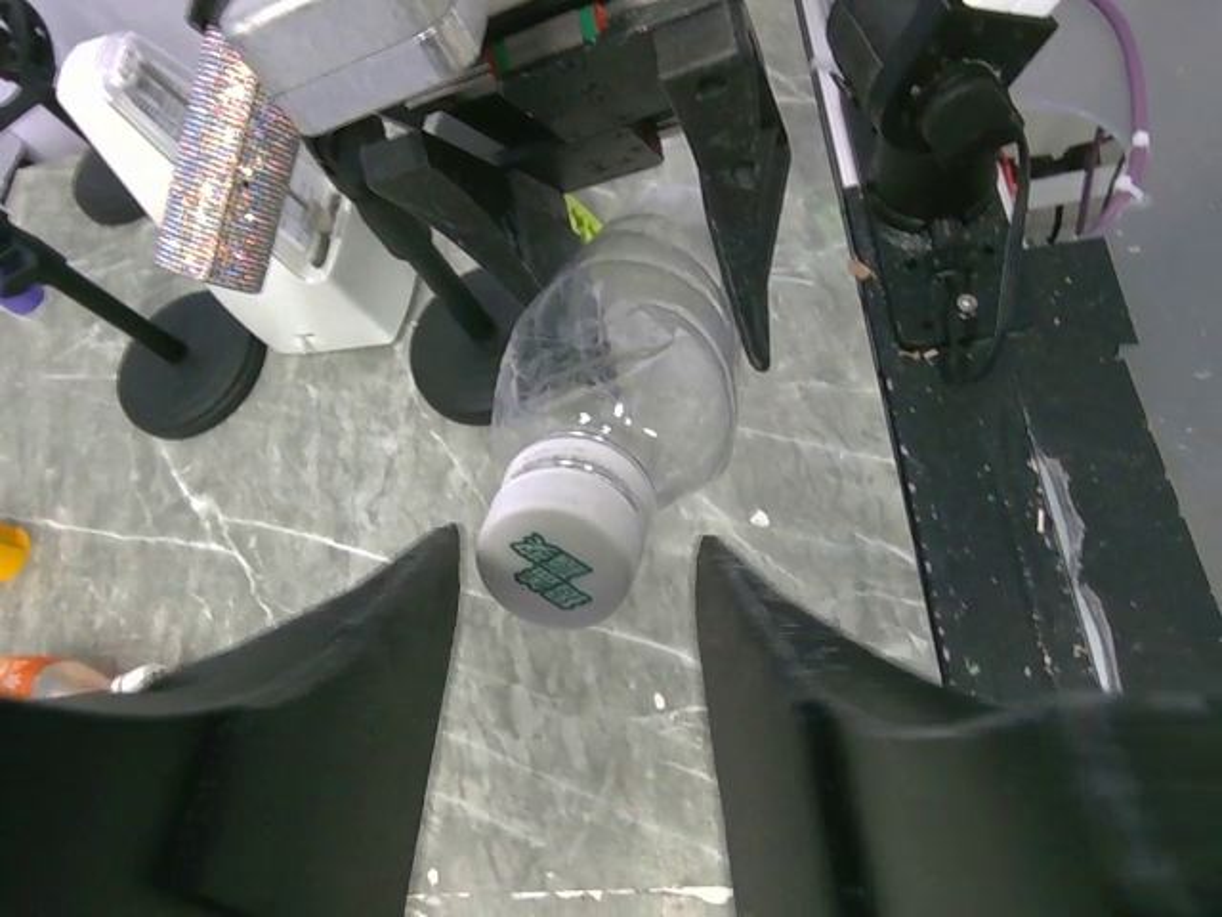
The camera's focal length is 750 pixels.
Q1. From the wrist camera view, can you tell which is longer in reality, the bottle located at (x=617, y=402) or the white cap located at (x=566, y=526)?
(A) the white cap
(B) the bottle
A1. B

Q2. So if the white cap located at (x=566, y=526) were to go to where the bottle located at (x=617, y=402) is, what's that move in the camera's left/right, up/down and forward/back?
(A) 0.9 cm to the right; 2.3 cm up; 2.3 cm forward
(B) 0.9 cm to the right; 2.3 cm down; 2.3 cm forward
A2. A

